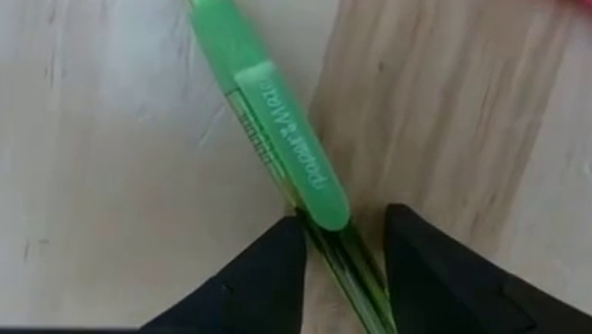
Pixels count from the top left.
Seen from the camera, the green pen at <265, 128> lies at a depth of 79 millimetres.
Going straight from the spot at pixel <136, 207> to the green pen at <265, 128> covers 28 millimetres.
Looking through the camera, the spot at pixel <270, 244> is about 85 millimetres away.
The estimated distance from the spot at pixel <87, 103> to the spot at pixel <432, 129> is 58 millimetres.
